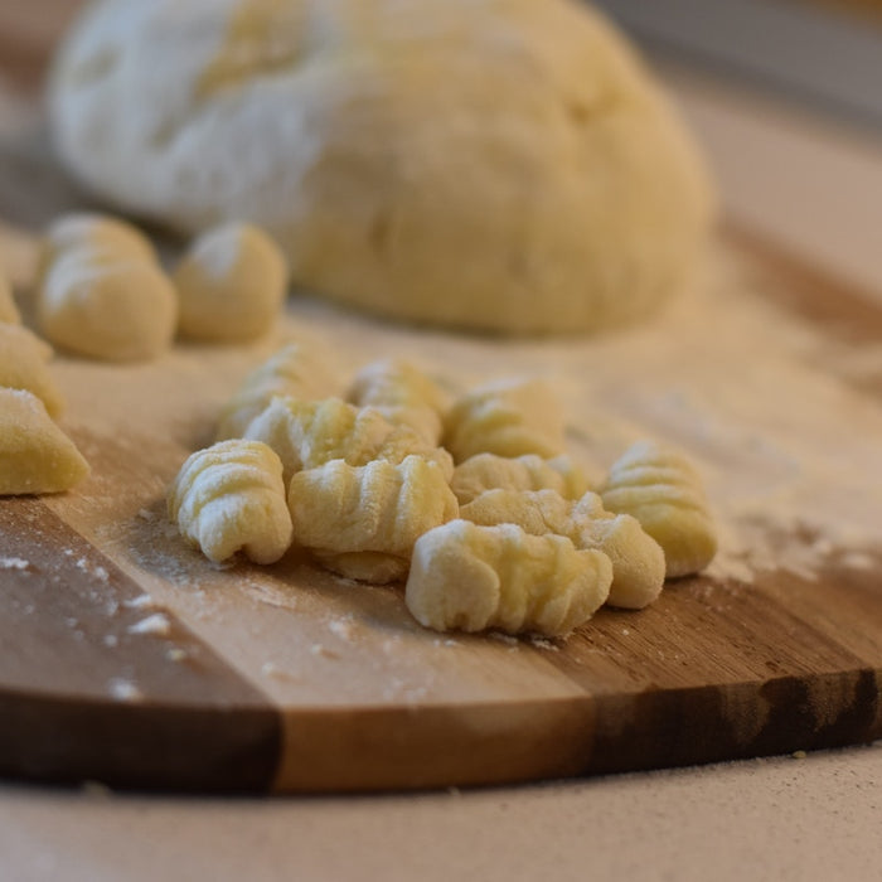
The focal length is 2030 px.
Operator: Please compare the spot at pixel (372, 121) and the raw gnocchi piece near (503, 580) and say which is nearer to the camera.
Robot: the raw gnocchi piece near (503, 580)
Operator: Need depth of the ball of dough near (107, 306) from the camera. Give it in centimetres.
Robot: 37.0 cm
Operator: What's the range from the camera to the small dough piece near (335, 436) in centimetres?
Robot: 32.1 cm
Operator: For this image, determine the depth of the spot at pixel (325, 669). Give it in centimetres.
Robot: 28.4 cm
